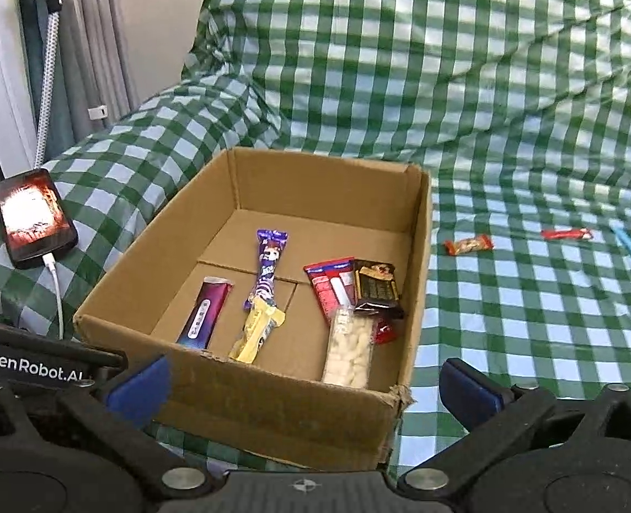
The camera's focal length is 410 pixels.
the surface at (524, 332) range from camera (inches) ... 17.2
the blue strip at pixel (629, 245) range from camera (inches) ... 21.4
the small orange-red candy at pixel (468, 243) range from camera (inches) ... 22.4
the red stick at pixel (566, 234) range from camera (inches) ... 22.7
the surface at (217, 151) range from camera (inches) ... 24.9
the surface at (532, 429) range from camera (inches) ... 2.8
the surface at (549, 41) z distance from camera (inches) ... 23.9
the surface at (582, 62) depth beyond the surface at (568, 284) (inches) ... 4.0
